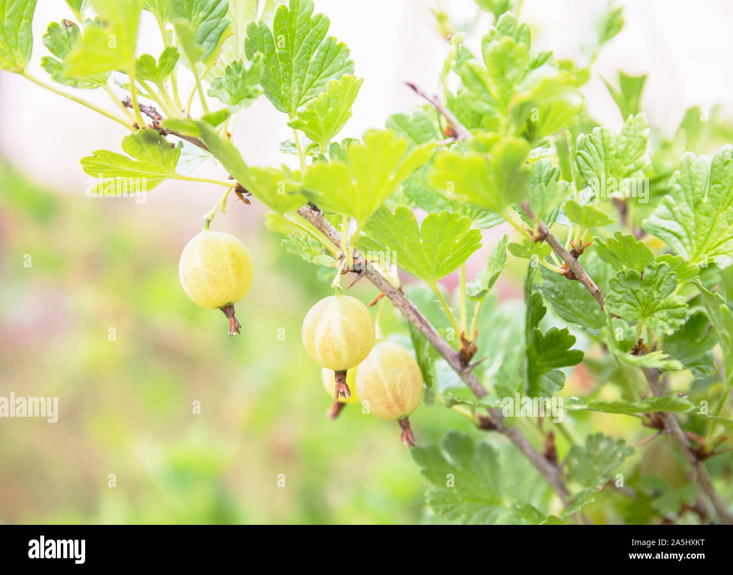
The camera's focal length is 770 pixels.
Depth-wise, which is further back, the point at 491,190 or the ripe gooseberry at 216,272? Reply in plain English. Checking the point at 491,190 against the ripe gooseberry at 216,272, the farther from the camera turns out to be the ripe gooseberry at 216,272.
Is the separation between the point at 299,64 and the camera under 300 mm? yes
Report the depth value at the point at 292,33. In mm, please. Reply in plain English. The image puts the point at 292,33 at a depth of 158 mm.
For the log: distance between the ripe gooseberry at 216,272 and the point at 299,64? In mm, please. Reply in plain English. The direct distance between the ripe gooseberry at 216,272 and the point at 299,64 works out to 47 mm.
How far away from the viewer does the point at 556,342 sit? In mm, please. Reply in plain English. The point at 556,342 is at a depth of 176 mm.
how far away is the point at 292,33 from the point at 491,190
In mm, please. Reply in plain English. The straight-line distance between the point at 491,190 and the point at 292,33 is 57 mm.
